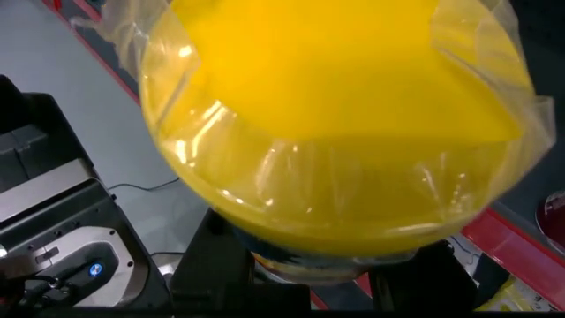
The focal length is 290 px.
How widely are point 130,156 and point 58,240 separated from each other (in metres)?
1.030

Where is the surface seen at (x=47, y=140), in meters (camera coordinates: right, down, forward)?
(-0.395, -0.032, 0.491)

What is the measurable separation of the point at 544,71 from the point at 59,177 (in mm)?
684

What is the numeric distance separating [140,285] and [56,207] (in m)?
0.180

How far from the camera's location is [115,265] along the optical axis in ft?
1.343

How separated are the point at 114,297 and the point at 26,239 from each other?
0.518ft

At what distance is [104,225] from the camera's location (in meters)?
0.436

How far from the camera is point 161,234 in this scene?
1180 mm

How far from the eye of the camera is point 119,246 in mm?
420

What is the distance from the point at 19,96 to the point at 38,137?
0.272 ft

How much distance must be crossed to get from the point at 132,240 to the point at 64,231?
0.101m

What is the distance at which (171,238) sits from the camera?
1172 millimetres

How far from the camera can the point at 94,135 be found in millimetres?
1417

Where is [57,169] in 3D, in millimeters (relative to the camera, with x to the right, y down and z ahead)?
(-351, 15, 456)

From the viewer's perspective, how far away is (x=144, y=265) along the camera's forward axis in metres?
0.409

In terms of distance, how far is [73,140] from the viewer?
0.500 m

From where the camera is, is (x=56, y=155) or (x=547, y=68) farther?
(x=56, y=155)

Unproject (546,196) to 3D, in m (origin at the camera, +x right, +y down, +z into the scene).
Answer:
(0.247, 0.034, 0.271)

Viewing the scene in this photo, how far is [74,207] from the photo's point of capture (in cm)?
44.2
